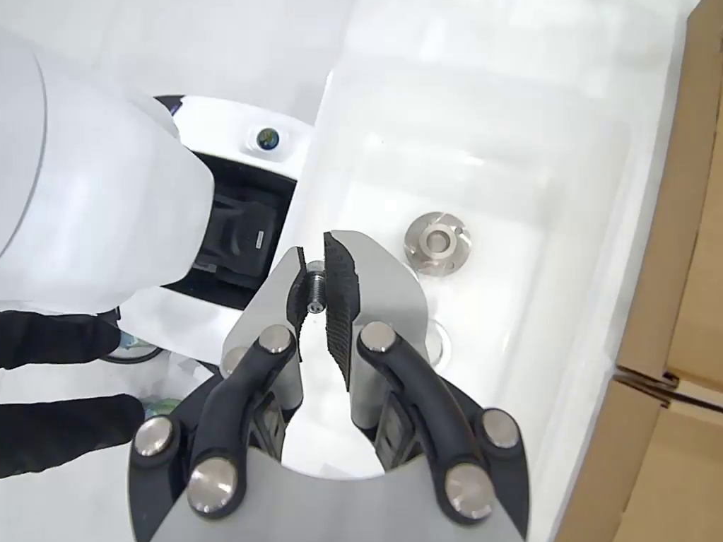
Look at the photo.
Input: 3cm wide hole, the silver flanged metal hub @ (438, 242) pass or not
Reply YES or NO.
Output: NO
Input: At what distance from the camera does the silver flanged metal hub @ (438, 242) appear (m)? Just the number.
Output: 0.281
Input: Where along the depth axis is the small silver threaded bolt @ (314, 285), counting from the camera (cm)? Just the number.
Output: 12.4
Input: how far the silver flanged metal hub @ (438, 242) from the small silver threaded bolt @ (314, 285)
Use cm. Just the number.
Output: 18.1
